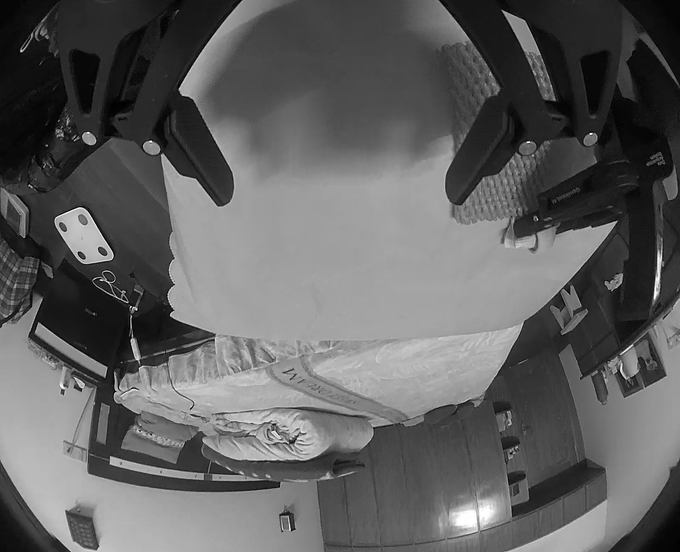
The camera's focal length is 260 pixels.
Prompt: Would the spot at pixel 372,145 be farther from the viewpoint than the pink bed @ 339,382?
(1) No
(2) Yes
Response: 1

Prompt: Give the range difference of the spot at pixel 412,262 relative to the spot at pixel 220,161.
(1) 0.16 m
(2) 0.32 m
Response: 1

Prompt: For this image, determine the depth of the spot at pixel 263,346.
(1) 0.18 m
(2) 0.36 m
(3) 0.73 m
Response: 3

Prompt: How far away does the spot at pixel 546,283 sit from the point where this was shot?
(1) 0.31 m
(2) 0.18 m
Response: 1

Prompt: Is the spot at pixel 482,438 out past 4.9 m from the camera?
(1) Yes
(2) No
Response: 2

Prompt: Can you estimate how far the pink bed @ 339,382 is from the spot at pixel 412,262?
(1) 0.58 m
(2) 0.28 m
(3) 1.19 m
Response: 1

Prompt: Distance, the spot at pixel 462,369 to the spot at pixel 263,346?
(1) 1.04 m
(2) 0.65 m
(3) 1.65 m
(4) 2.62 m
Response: 2

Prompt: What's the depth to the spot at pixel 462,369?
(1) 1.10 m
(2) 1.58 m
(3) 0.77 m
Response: 3

